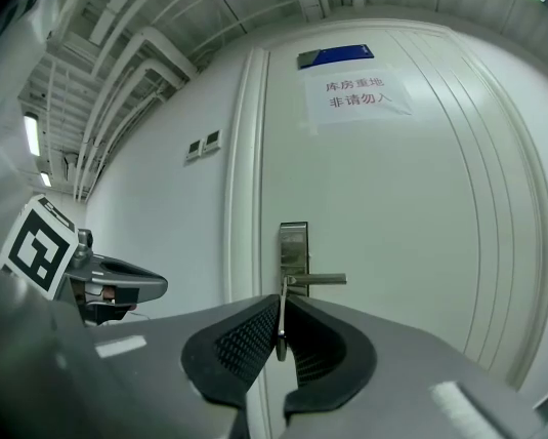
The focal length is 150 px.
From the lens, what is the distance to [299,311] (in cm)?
8.6

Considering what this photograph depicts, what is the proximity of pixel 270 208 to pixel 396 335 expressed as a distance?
1.202ft

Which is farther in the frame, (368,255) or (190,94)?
(190,94)

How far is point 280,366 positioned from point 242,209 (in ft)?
1.489

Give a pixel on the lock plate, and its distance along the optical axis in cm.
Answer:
(293,254), 34.6 cm

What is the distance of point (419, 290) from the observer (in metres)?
0.226

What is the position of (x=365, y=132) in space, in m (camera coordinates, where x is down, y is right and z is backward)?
(-0.219, 0.223, -0.320)

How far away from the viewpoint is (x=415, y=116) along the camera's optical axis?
265 millimetres

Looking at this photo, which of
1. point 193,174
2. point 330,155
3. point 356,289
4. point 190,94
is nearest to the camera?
point 356,289

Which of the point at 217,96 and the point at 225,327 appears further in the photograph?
the point at 217,96

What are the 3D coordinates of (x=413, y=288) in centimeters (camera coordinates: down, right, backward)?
(14.5, 29.0, -23.3)

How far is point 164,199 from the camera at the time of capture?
2.118ft

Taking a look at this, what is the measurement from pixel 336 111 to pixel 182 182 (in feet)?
2.011

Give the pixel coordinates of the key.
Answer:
(280,319)

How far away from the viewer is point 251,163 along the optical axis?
442 mm

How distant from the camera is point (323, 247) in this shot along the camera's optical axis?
12.99 inches

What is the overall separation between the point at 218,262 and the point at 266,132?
419mm

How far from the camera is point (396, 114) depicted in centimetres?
28.7

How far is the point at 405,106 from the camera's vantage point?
278mm
